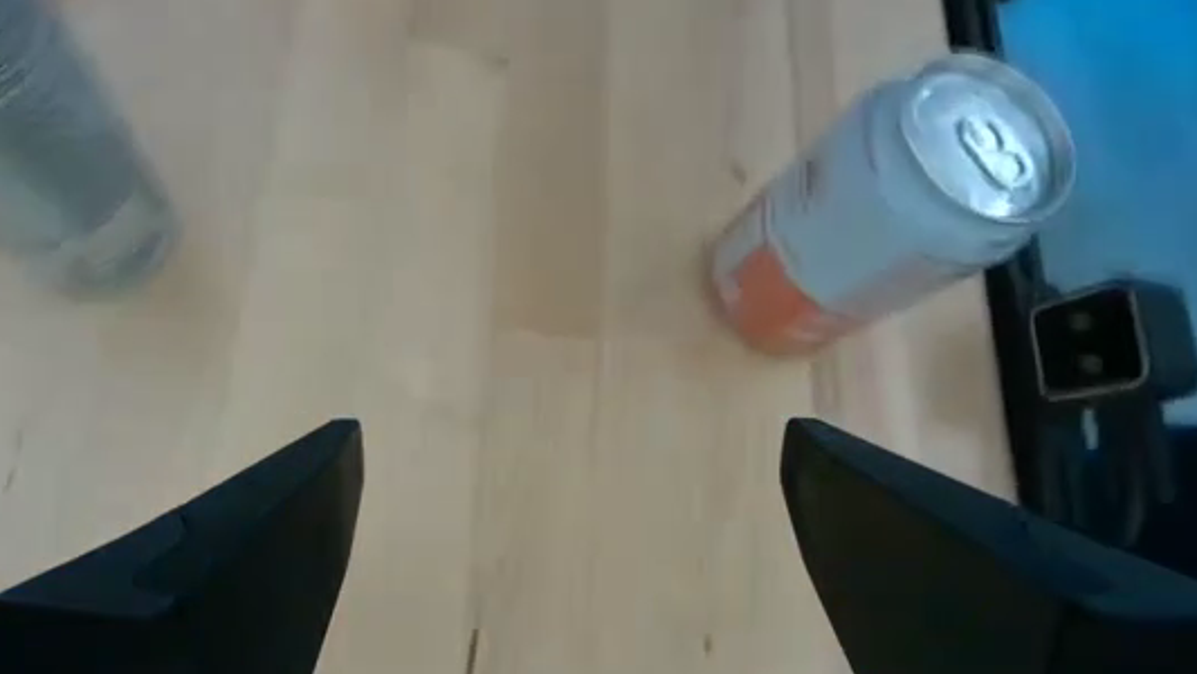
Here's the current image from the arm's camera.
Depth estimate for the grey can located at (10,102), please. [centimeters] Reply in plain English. Looking through the camera, the grey can located at (10,102) is about 16.7 cm away.
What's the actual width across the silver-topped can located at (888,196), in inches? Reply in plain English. Measured across, the silver-topped can located at (888,196) comes to 2.4 in.
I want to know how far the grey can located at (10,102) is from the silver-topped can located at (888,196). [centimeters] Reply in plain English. The distance separating the grey can located at (10,102) and the silver-topped can located at (888,196) is roughly 22.8 cm.
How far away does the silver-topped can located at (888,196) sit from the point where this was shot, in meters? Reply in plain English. In this image, the depth of the silver-topped can located at (888,196) is roughly 0.205 m.
